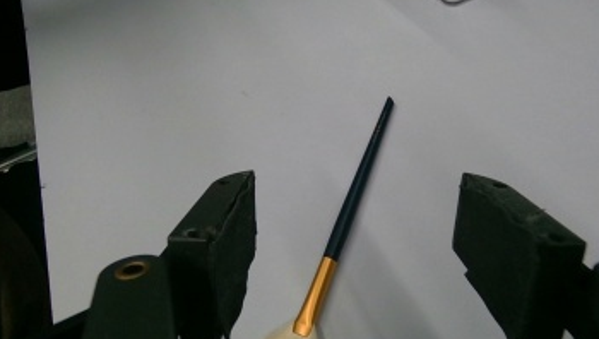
Query: closer one? the spot at pixel (219, 233) / the spot at pixel (312, 199)
Result: The spot at pixel (219, 233)
Query: Estimate the distance between the camera and the spot at pixel (363, 89).
Result: 23.8 cm
Query: Along the viewing direction, how far away is the spot at pixel (284, 112)?
Result: 24.1 cm
Query: distance from camera to the spot at pixel (581, 98)?
Result: 20.3 cm
